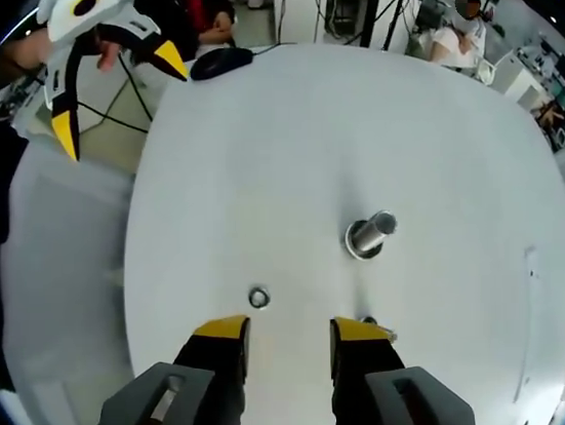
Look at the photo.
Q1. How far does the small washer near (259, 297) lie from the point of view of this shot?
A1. 18.0 cm

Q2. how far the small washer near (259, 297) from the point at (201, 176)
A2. 14.2 cm

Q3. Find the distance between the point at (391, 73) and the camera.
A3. 29.4 cm

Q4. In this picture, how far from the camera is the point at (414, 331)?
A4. 15.9 cm

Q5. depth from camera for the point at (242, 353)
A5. 7.5 cm

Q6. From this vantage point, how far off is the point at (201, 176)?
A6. 22.7 cm

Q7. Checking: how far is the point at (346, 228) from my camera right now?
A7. 19.9 cm

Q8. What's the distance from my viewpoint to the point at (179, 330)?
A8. 17.0 cm

